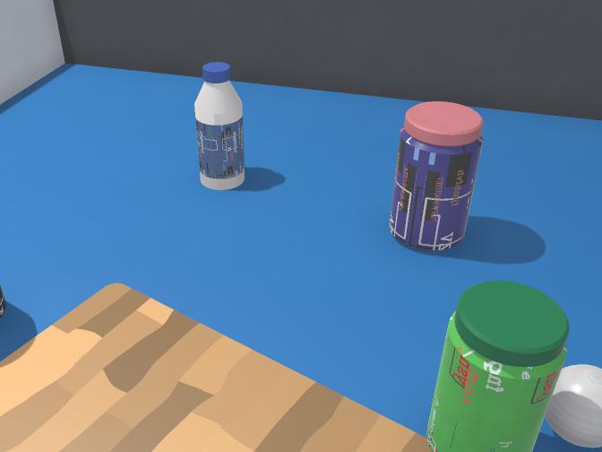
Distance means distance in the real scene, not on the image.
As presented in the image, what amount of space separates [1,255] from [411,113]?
0.435m

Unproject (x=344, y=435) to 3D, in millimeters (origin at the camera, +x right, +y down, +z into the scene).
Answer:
(32, 153, 472)

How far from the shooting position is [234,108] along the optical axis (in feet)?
2.318

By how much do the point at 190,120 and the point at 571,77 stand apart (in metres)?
0.532

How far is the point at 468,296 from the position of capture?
40.5 cm

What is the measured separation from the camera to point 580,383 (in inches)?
17.71

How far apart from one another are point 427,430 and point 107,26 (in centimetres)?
84.5

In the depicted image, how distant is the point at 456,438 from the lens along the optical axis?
16.68 inches

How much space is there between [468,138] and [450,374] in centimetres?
25.9

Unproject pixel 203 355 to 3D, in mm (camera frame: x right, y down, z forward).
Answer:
(-81, 108, 533)

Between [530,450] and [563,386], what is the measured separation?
0.176 feet

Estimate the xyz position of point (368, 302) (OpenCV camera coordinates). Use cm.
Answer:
(6.2, 7.1, 59.5)

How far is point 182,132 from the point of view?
879 mm

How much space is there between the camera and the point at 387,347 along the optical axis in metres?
0.548

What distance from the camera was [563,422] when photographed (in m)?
0.450

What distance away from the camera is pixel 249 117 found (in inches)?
36.21

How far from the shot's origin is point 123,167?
796mm
